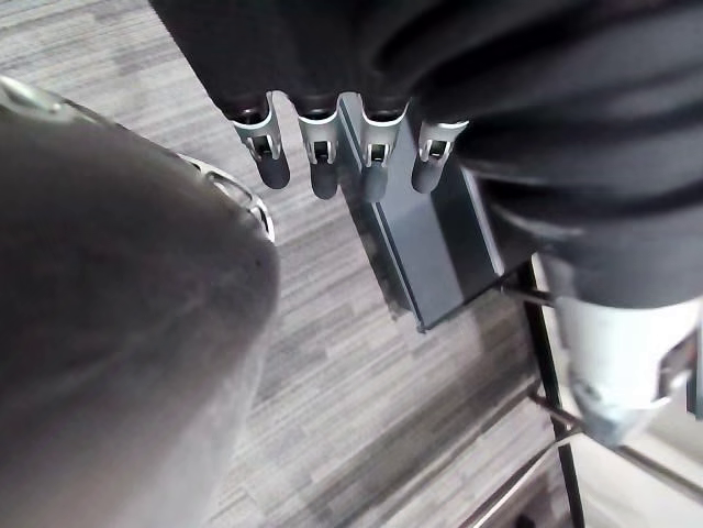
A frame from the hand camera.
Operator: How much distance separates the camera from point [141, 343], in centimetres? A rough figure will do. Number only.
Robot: 11
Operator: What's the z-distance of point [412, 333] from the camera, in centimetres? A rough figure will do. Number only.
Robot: 80
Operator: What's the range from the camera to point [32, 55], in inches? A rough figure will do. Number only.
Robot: 18
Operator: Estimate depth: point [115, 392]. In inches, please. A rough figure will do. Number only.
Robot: 4
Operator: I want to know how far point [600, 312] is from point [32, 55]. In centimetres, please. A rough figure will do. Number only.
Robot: 70
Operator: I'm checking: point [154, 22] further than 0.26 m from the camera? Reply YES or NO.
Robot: YES
